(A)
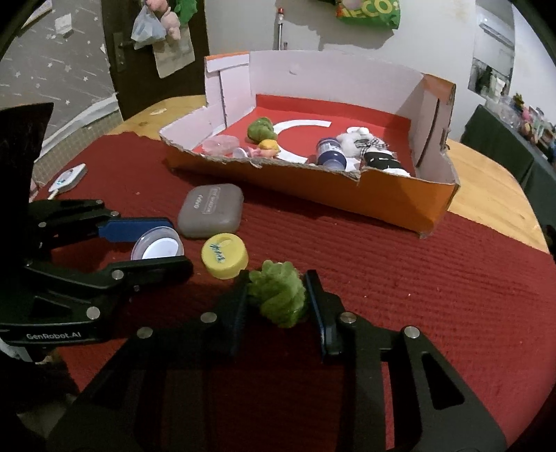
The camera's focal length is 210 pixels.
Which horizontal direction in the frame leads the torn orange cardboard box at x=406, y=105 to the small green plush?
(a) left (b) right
(a) left

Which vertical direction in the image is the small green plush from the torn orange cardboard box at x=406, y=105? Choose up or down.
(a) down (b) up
(a) down

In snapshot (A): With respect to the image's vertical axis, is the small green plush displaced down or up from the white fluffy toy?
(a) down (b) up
(a) down

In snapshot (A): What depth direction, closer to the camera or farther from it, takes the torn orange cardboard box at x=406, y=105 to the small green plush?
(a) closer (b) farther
(a) closer

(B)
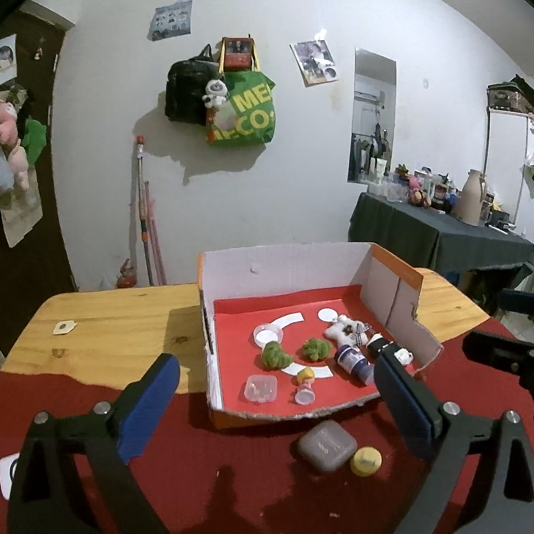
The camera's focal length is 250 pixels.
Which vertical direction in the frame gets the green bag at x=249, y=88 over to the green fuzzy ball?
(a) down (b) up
(a) down

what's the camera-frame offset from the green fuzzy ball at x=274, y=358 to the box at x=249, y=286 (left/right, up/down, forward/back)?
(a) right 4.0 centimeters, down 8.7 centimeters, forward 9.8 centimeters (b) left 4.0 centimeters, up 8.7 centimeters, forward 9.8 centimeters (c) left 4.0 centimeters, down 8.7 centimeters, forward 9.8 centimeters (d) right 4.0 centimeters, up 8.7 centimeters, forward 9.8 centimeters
(b) left 4.0 centimeters, up 8.7 centimeters, forward 9.8 centimeters

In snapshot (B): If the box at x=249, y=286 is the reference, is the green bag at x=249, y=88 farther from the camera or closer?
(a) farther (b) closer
(a) farther

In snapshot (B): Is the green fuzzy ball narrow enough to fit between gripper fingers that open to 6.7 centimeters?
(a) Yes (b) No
(a) Yes

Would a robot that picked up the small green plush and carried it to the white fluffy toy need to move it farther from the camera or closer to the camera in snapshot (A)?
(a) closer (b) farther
(b) farther

